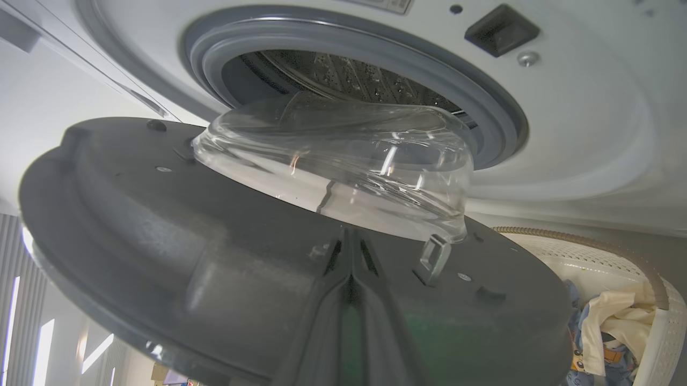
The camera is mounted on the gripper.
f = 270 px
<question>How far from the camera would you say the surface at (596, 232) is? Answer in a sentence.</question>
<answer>In camera coordinates, the surface at (596, 232) has a depth of 13.9 in.</answer>
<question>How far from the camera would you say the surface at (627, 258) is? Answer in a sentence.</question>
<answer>In camera coordinates, the surface at (627, 258) has a depth of 11.5 in.</answer>
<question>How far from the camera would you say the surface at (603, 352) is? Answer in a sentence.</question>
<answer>In camera coordinates, the surface at (603, 352) has a depth of 11.9 in.</answer>
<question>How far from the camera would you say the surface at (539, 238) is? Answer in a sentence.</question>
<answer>In camera coordinates, the surface at (539, 238) has a depth of 16.1 in.</answer>
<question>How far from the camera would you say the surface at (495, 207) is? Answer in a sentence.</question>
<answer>In camera coordinates, the surface at (495, 207) has a depth of 16.9 in.</answer>
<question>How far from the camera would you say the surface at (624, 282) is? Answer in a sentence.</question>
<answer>In camera coordinates, the surface at (624, 282) has a depth of 14.0 in.</answer>
